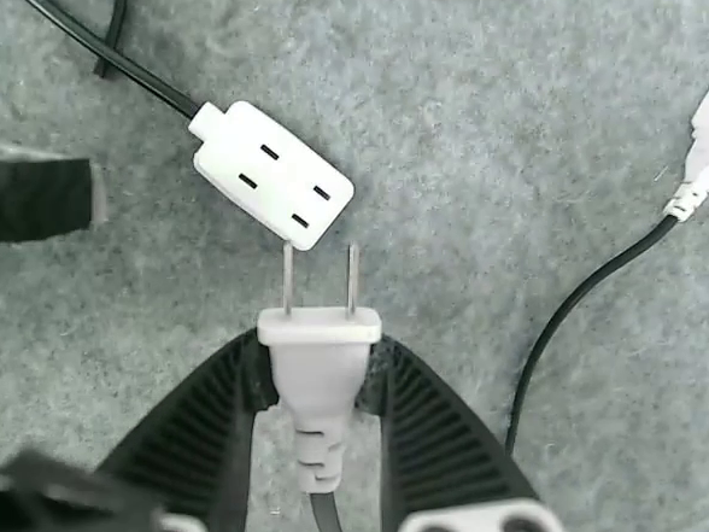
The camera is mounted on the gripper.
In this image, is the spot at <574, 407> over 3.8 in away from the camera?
Yes
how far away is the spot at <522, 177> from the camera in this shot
Roughly 21.3 cm from the viewpoint.
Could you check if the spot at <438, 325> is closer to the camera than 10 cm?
No
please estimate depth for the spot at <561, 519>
Looks like 25.1 cm.
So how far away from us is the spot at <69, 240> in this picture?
I'd say 19.1 cm.
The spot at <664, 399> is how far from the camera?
Close to 24.7 cm.
